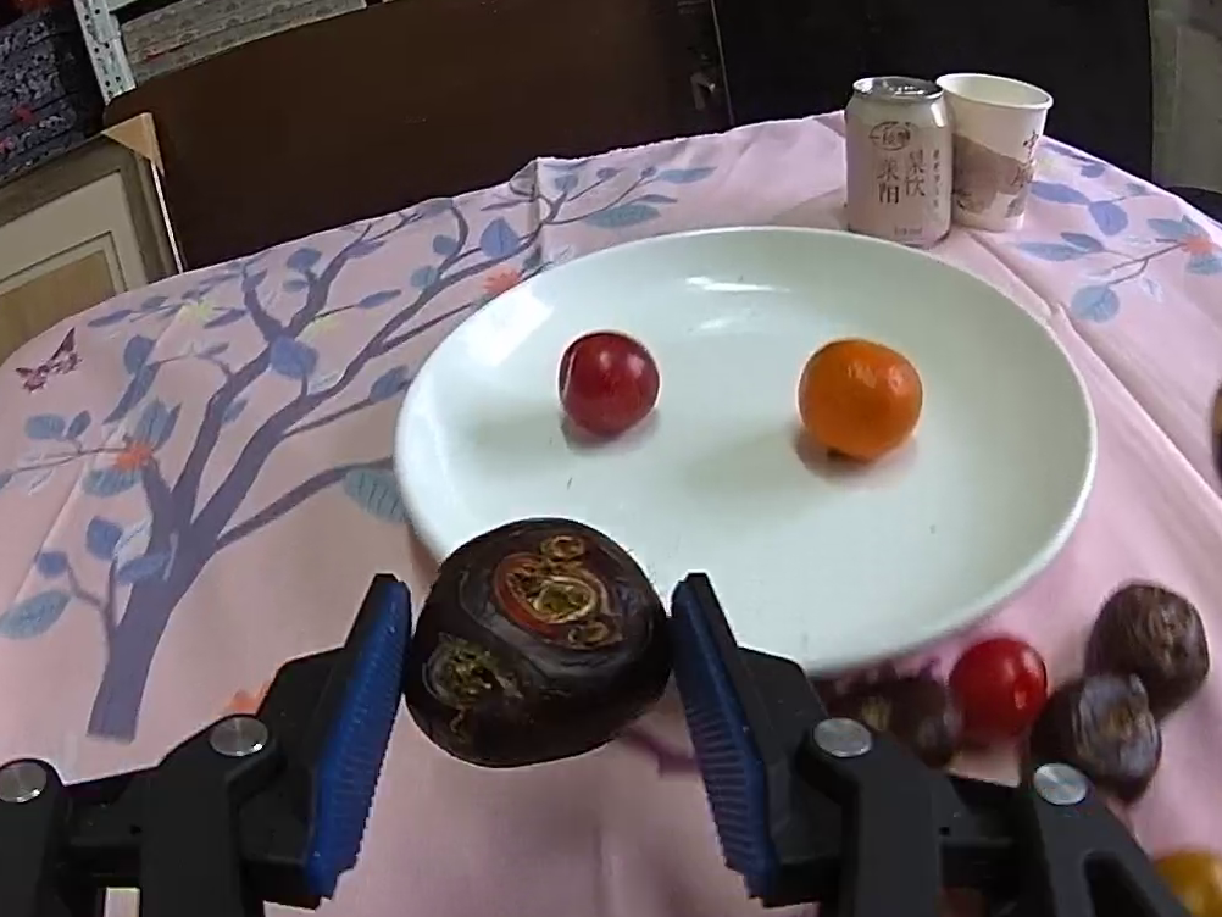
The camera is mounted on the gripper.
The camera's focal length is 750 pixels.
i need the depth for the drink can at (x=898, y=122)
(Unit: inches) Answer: approximately 13.9 in
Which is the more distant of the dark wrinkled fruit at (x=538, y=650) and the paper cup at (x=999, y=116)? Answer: the paper cup
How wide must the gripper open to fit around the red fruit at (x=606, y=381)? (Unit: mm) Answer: approximately 37 mm
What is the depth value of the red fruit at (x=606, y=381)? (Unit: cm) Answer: approximately 27.6 cm
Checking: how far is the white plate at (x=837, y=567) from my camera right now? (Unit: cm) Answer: approximately 22.0 cm
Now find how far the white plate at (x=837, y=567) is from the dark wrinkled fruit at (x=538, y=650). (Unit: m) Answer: approximately 0.145 m
